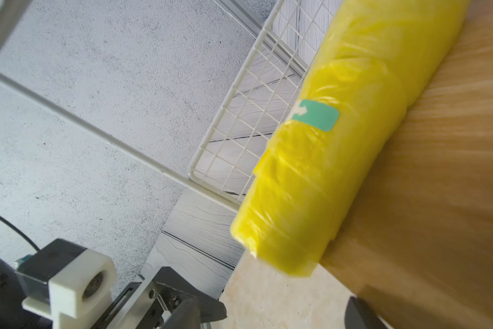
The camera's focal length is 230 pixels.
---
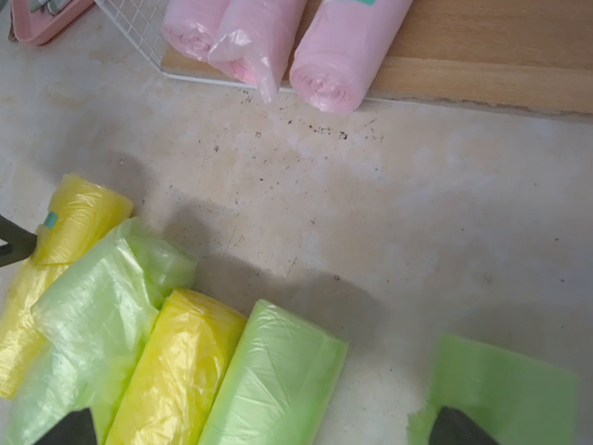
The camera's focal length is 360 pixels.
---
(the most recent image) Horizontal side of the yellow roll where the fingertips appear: right
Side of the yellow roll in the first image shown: right.
